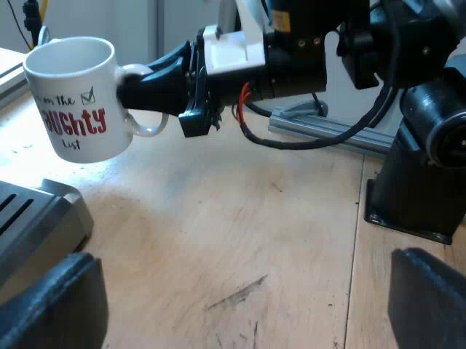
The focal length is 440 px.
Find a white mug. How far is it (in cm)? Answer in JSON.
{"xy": [73, 102], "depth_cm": 37.9}
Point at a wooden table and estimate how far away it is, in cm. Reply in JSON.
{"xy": [239, 225], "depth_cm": 45.1}
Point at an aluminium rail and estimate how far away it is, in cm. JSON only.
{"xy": [327, 131], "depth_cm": 57.5}
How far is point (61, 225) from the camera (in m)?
0.356
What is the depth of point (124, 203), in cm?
45.4
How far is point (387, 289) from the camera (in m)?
0.411
